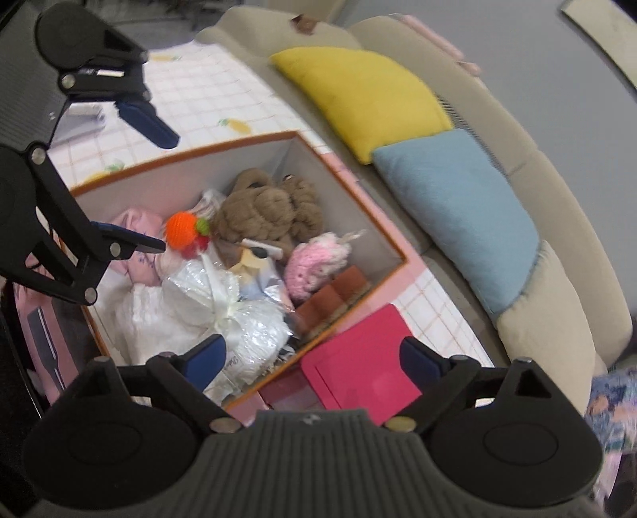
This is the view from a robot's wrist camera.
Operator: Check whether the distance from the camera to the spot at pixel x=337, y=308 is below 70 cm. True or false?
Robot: True.
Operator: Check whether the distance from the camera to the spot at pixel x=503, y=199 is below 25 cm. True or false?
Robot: False.
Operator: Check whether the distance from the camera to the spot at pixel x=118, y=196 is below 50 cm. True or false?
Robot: True.
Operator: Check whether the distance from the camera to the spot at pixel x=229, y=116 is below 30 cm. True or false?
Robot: False.
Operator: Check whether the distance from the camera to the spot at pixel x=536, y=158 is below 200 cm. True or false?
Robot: True.
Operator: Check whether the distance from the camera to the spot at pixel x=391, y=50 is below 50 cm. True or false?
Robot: False.
